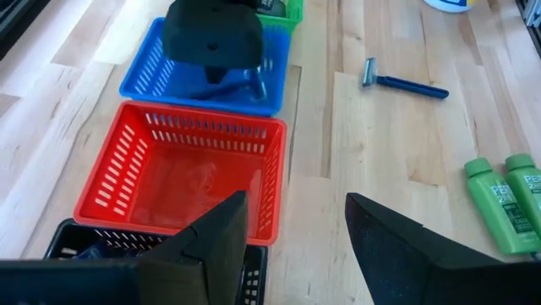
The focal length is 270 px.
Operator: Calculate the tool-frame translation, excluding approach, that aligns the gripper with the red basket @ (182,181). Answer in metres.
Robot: 0.102 m left; 0.064 m down
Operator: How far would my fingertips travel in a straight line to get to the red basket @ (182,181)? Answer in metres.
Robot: Around 0.196 m
